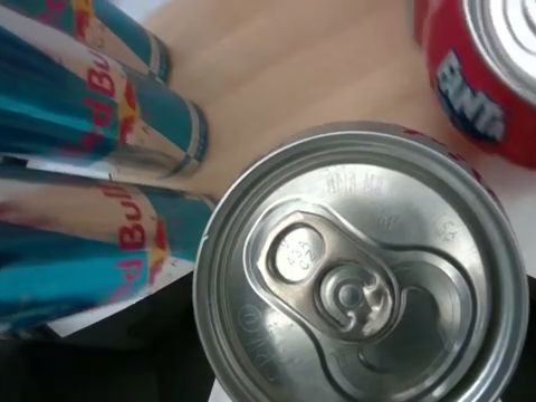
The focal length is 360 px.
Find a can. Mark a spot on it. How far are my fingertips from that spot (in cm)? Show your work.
Where the fingertips would meet: pixel (341, 267), depth ≈ 11.0 cm
Can: pixel (361, 290), depth ≈ 7.0 cm
Ahead = object depth - fingertip depth = 7.0 - 11.0 = -4.0 cm
Right of the fingertips ≈ 0.0 cm
Down from the fingertips ≈ -0.2 cm
Distance = √(ahead² + right² + down²) = √((-4.0)² + 0.0² + (-0.2)²) = 4.0 cm
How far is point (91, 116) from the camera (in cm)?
13.8
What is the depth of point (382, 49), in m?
0.188
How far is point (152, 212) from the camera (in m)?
0.145
